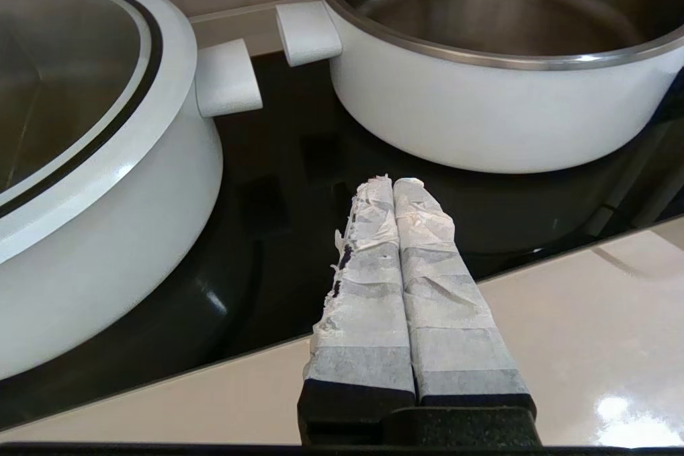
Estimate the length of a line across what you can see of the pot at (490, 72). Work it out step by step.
Physical span ≈ 27.7 cm
Endpoints: (330, 72), (678, 72)
Span in the image = 678 − 330 = 348 px
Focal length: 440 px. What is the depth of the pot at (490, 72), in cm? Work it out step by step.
Distance = focal length × physical span / span in the image = 440 × 27.7 / 348 = 35.0 cm
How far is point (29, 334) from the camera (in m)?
0.245
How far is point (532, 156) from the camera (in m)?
0.344
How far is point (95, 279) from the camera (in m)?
0.249
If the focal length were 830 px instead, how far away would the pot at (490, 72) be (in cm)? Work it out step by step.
Distance = focal length × physical span / span in the image = 830 × 27.7 / 348 = 66.1 cm
